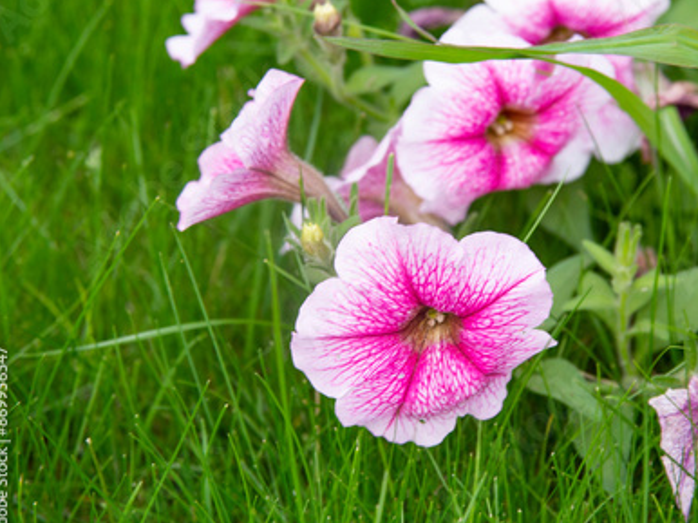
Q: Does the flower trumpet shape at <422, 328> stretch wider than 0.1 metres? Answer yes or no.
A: no
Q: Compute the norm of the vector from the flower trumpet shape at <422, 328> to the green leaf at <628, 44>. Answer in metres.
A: 0.099 metres
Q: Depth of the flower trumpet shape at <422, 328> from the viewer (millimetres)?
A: 435 millimetres
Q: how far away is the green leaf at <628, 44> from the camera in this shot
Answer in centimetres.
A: 43.3 centimetres
